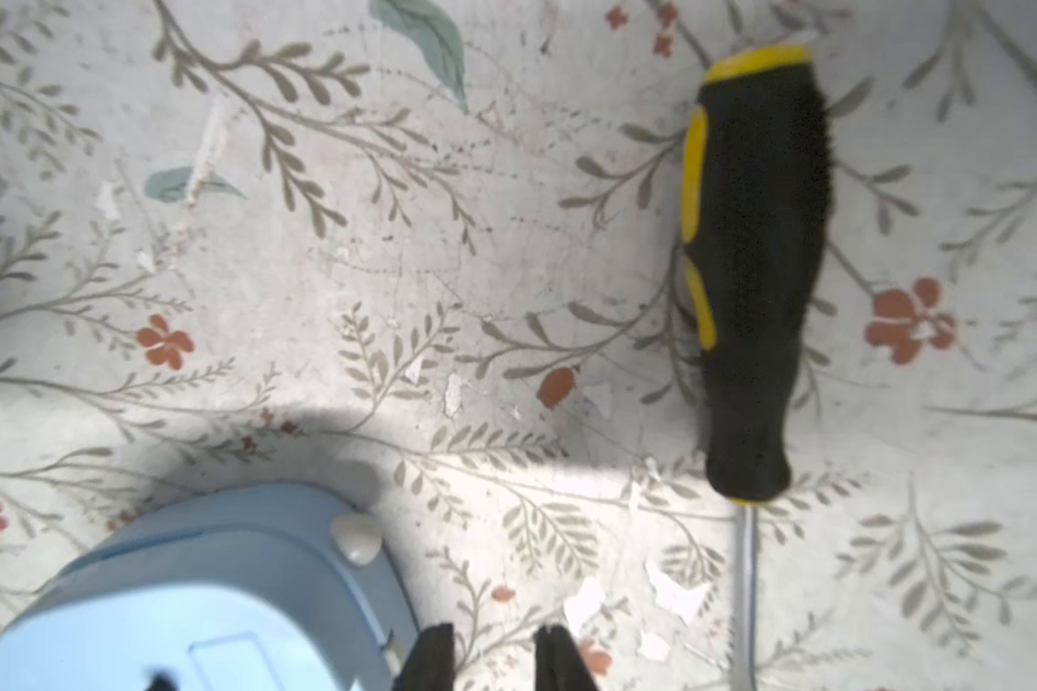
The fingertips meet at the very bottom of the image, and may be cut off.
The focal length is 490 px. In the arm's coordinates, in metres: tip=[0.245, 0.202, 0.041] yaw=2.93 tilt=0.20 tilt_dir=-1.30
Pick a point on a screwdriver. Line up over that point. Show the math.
Screwdriver: pixel (758, 130)
Where the gripper would land: (517, 515)
Offset right in the image ≈ 0.040 m
Offset up in the image ≈ 0.088 m
Image right, in the arm's axes = (cos(yaw), sin(yaw)) = (cos(2.93), sin(2.93)) = (-0.978, 0.210)
Image up, in the arm's axes = (-sin(yaw), cos(yaw)) = (-0.210, -0.978)
Move = offset right · image right + offset up · image up = 0.040 · (-0.978, 0.210) + 0.088 · (-0.210, -0.978) = (-0.058, -0.078) m
Target = tip + move = (0.245, 0.202) + (-0.058, -0.078) = (0.187, 0.124) m
Distance to move = √((-0.058)² + (-0.078)²) = 0.097 m
Lined up before moving (within 0.02 m)? 0.097 ≥ 0.02, so no
